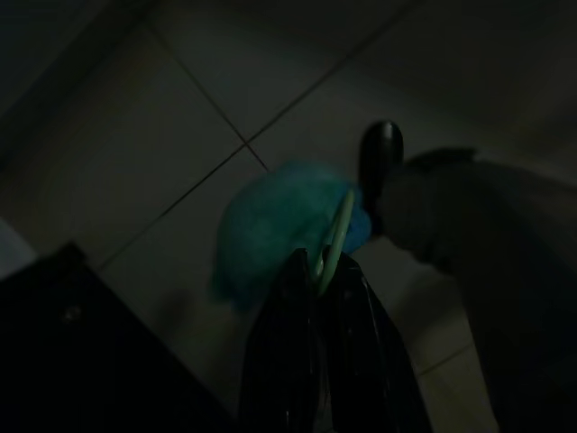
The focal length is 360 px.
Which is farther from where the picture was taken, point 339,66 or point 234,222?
point 339,66

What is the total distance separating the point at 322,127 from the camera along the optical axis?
580 mm

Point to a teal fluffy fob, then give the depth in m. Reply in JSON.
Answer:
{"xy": [274, 236], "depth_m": 0.124}

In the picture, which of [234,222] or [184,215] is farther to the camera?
[184,215]

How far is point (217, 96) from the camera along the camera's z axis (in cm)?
59.9

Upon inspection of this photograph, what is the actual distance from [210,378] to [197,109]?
546 mm

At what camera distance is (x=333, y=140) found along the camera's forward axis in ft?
1.916

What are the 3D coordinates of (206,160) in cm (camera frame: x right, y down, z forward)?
(-14.8, -10.3, 62.8)

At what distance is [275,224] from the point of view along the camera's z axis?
126mm

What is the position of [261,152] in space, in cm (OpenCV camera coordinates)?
(-4.9, -11.3, 60.7)

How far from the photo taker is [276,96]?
23.14 inches

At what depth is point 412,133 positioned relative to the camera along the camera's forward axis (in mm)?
574

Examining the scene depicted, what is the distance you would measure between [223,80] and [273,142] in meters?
0.130

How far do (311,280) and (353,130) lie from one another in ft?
1.687

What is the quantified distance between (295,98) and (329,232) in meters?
0.504

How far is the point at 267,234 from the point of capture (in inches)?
4.98

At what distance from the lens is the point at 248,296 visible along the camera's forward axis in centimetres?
12.7
